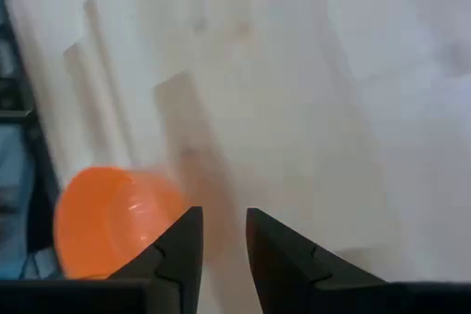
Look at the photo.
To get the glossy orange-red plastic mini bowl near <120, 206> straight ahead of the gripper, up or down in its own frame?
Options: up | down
down
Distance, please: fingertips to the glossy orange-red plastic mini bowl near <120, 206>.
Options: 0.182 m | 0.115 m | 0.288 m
0.182 m
